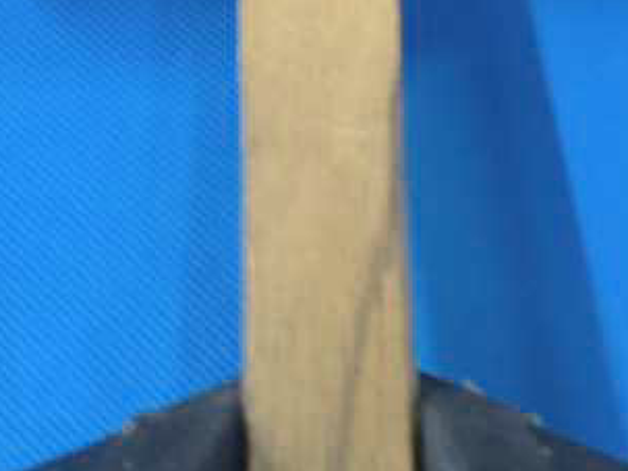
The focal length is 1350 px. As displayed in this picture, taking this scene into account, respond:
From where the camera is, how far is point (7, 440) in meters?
0.158

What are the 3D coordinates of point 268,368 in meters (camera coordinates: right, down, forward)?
(-0.004, 0.013, 0.131)

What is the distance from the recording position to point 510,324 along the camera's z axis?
16.5cm

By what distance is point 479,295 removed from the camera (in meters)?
0.167

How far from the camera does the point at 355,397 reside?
130mm

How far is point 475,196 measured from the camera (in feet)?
0.565

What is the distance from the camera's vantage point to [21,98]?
0.567 ft

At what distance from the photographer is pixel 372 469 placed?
0.420 ft

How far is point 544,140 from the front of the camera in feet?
0.574

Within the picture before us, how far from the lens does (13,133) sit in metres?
0.171
